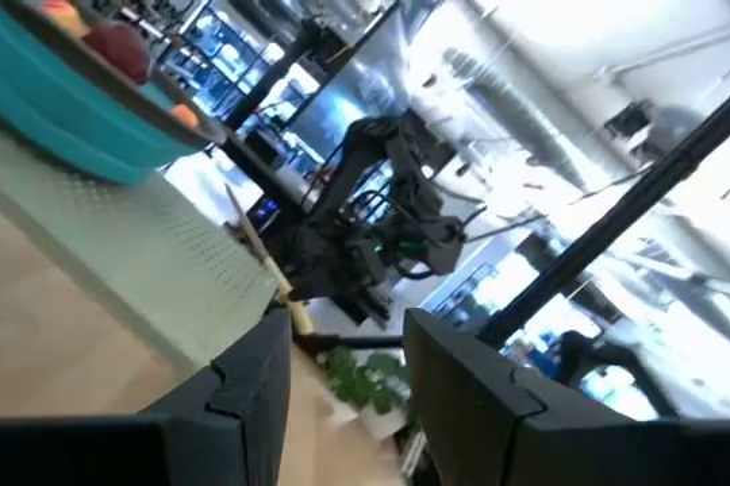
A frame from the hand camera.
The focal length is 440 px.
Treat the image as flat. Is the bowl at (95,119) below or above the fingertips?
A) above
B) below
A)
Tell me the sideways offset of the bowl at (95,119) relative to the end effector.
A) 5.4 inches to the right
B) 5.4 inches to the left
B)
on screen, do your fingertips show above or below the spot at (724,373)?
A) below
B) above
B)
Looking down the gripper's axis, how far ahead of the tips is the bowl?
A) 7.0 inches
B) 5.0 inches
A)
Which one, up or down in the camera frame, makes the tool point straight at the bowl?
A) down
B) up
B)
